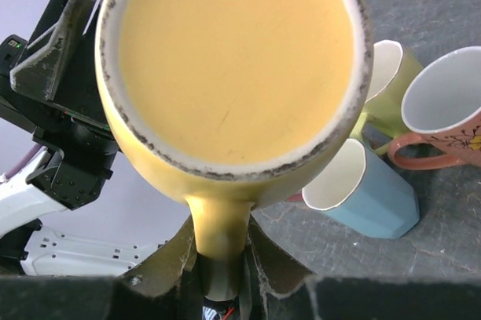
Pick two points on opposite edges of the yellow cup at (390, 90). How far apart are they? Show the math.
Physical size ≈ 9.0 cm
Opposite edges: (380, 131), (403, 45)
Size in pixels = √((403 - 380)² + (131 - 45)²) = 89 px
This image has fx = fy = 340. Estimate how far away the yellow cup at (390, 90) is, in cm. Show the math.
Distance = focal length × physical size / size in pixels = 340 × 9.0 / 89 = 34.4 cm
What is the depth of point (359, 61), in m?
0.073
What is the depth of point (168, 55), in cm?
6.9
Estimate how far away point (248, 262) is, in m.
0.088
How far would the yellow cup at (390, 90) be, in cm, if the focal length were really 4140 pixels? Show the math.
Distance = focal length × physical size / size in pixels = 4140 × 9.0 / 89 = 418.7 cm
